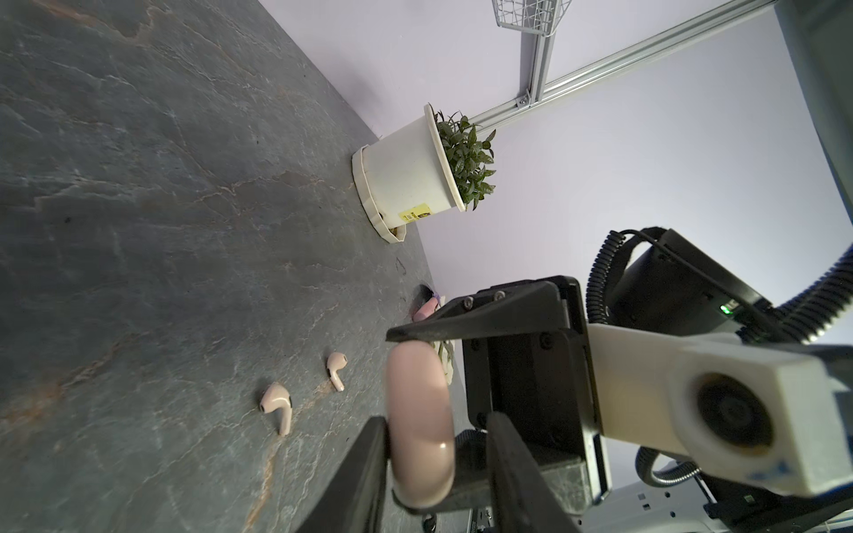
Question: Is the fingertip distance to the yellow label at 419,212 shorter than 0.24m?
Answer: no

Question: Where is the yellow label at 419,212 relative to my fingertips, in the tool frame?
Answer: 0.018m left; 0.063m down; 0.409m forward

